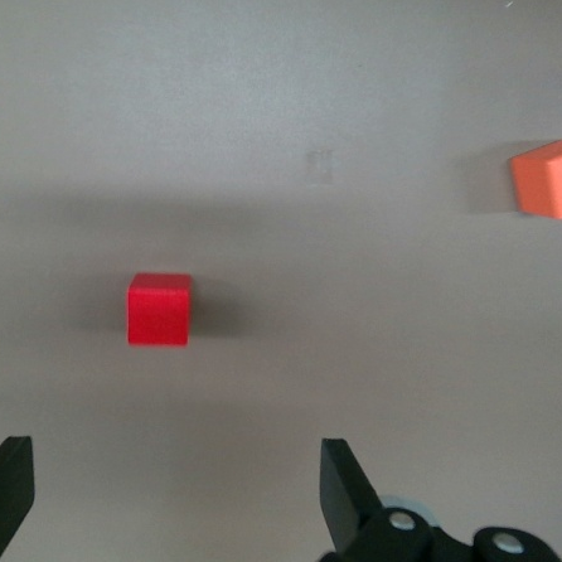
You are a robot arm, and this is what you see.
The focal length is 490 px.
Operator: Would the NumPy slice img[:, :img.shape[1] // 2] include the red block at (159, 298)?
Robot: yes
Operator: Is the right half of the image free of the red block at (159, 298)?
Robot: yes
